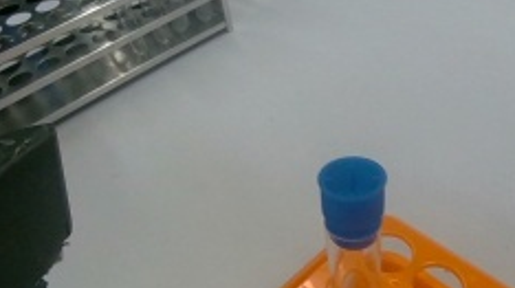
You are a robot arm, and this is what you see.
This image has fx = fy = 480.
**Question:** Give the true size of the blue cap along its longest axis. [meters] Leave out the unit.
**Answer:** 0.022

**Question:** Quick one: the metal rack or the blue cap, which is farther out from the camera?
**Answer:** metal rack

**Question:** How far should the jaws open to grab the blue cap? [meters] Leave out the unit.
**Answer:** 0.014

